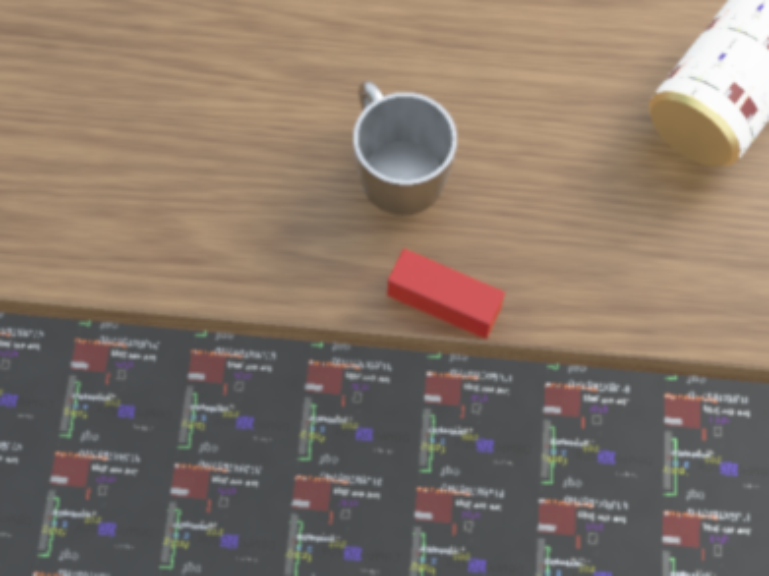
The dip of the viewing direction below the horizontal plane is 68 degrees.
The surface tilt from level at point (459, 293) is 0 degrees.
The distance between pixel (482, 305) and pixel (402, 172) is 0.128 m.
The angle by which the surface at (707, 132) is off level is 90 degrees.
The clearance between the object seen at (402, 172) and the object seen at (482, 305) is 0.035 m.
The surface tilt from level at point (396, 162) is 0 degrees.
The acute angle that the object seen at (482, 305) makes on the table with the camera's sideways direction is 25 degrees.
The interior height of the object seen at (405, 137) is 0.059 m.
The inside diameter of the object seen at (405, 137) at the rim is 0.066 m.
